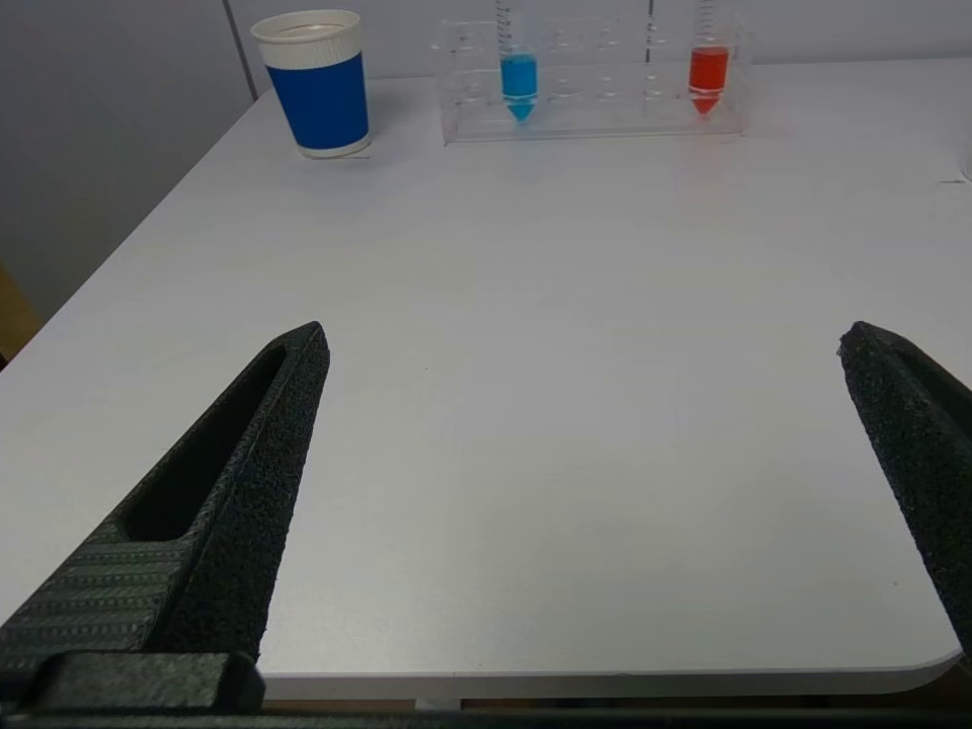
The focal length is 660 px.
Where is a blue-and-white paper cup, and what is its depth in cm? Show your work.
Position in the image: (311, 44)
Edges: (275, 87), (363, 80)
Size in the image = √((363 − 275)² + (87 − 80)²) = 88 px
Real size ≈ 6.5 cm
Depth = focal length × real size ÷ size in the image = 660 × 6.5 ÷ 88 = 48.8 cm
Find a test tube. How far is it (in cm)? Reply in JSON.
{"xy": [518, 62], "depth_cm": 50.5}
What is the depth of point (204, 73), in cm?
69.1
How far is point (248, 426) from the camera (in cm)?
9.3
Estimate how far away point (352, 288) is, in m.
0.381
